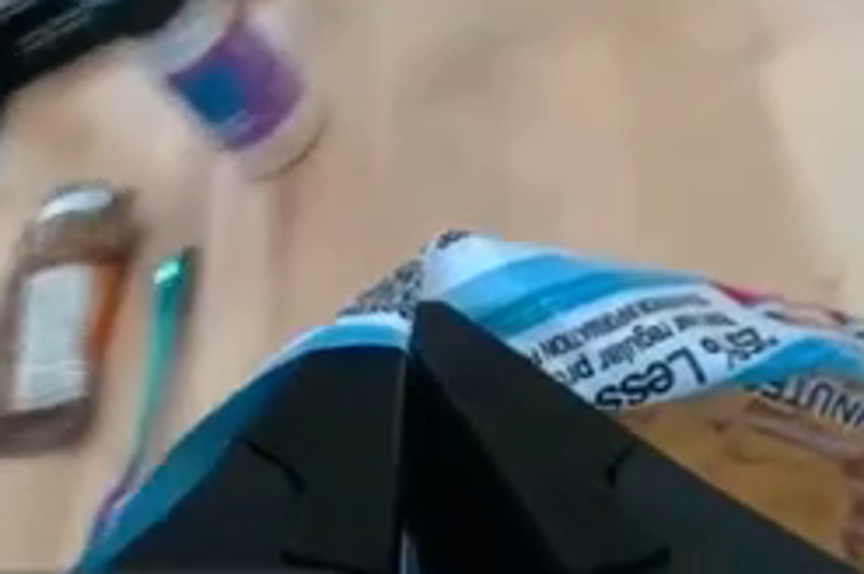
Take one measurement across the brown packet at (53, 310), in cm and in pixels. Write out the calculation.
True span ≈ 12.4 cm
Opposite edges: (17, 454), (87, 183)
Span in the image = √((87 − 17)² + (454 − 183)²) = 280 px
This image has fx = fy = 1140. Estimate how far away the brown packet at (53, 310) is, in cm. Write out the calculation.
Depth = focal length × true span ÷ span in the image = 1140 × 12.4 ÷ 280 = 50.5 cm
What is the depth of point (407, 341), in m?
0.094
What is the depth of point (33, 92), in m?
0.698
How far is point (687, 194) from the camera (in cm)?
36.1
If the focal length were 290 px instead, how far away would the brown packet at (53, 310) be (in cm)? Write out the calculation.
Depth = focal length × true span ÷ span in the image = 290 × 12.4 ÷ 280 = 12.8 cm
